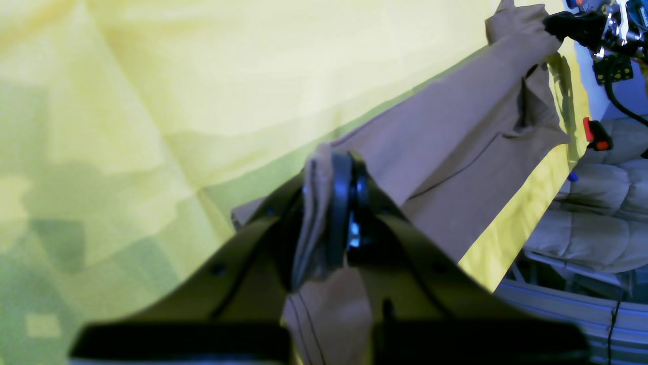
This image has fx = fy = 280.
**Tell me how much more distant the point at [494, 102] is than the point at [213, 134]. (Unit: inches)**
7.1 inches

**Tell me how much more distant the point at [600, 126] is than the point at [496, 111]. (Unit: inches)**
11.2 inches

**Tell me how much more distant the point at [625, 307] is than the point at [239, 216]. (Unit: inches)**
6.0 inches

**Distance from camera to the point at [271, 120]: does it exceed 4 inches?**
Yes

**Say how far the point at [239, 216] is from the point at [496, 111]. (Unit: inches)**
14.7 inches

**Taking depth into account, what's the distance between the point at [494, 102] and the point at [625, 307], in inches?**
11.7 inches

